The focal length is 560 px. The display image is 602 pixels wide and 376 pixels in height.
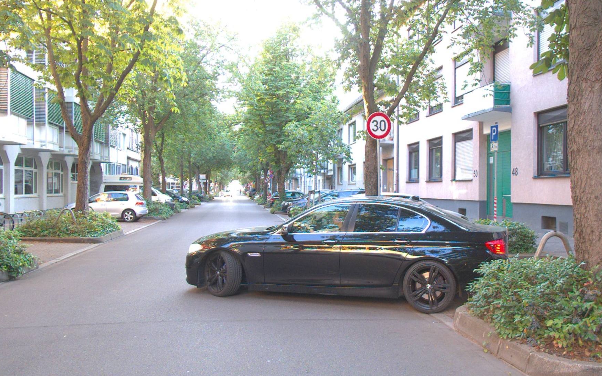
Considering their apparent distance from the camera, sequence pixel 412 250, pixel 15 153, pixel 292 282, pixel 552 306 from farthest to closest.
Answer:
1. pixel 15 153
2. pixel 292 282
3. pixel 412 250
4. pixel 552 306

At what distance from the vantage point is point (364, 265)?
745 cm

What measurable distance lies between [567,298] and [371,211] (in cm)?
407

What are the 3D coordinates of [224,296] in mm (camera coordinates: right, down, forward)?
(-1107, 1499, 8041)

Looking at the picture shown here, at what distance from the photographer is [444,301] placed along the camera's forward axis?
7202 millimetres

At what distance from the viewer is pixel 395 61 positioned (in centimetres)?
1489

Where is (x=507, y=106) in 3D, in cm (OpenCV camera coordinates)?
(737, -279, 1975)

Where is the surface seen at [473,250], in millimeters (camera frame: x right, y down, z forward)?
(2240, 778, 7166)

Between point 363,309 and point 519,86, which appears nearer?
point 363,309

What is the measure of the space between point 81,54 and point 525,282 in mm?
14305

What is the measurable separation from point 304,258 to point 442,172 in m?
19.0

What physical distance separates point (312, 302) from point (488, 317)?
2.63 m

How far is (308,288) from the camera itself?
303 inches

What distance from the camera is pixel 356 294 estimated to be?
752cm

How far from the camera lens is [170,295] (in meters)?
8.19

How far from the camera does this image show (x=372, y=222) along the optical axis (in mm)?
8091

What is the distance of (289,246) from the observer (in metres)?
7.73

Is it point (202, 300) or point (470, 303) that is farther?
point (202, 300)

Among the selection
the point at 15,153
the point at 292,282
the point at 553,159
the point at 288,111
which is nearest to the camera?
the point at 292,282

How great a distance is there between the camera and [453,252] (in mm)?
7225

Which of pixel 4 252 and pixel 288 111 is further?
pixel 288 111

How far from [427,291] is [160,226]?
65.3 ft

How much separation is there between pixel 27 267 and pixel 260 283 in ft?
17.2
